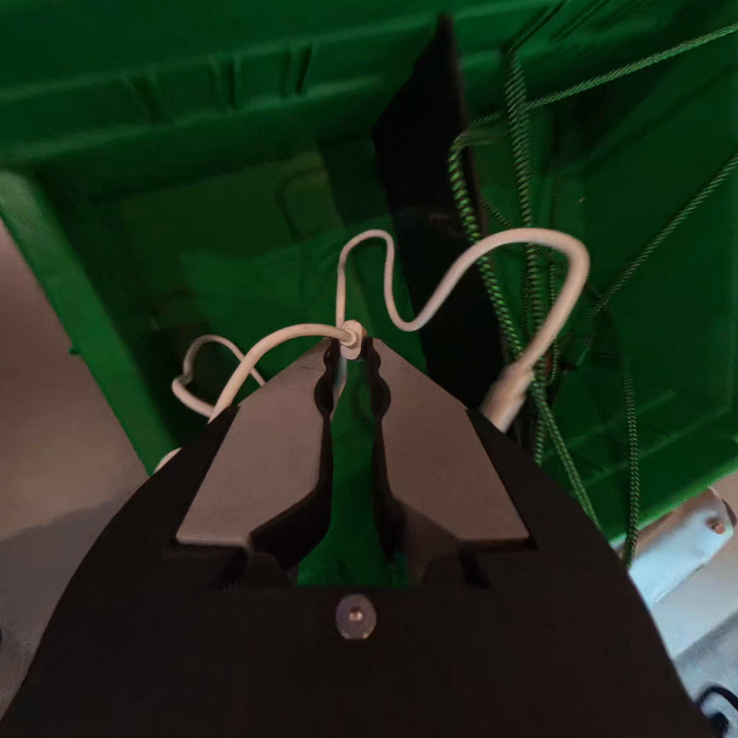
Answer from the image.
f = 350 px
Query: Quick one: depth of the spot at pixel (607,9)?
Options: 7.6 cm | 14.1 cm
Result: 14.1 cm
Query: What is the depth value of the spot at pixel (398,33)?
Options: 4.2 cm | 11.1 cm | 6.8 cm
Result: 11.1 cm
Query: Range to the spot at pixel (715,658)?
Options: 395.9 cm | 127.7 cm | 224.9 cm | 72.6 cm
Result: 224.9 cm
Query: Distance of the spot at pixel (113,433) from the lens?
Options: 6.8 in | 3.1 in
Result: 6.8 in
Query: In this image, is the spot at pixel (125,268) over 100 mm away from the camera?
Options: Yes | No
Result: Yes
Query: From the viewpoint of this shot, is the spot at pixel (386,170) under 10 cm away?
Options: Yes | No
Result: No
